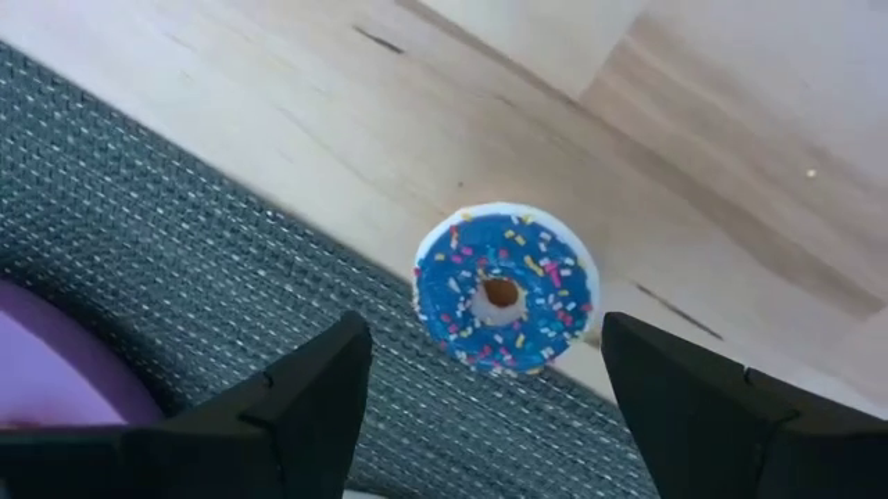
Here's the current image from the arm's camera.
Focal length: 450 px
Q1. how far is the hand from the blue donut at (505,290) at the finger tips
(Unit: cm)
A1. 1.6

